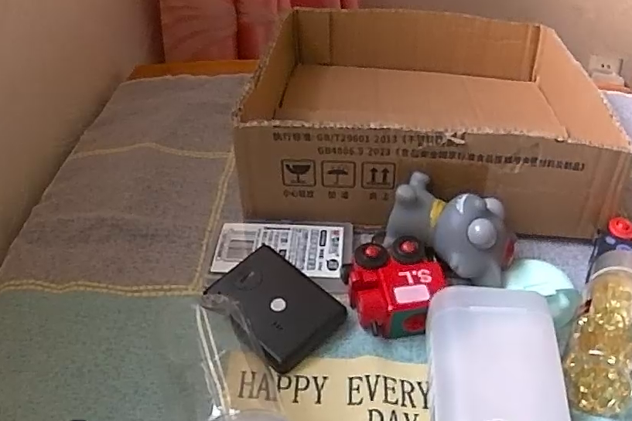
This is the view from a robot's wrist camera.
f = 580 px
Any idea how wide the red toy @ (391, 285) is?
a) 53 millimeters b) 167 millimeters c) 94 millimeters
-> a) 53 millimeters
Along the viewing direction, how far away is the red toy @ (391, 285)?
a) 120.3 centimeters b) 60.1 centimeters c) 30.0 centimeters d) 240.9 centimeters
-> c) 30.0 centimeters
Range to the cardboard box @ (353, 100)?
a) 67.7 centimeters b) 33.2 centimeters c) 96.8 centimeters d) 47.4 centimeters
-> d) 47.4 centimeters
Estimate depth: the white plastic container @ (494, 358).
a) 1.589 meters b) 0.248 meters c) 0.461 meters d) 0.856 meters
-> b) 0.248 meters
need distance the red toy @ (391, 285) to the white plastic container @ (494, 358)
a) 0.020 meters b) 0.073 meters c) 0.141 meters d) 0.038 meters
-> b) 0.073 meters
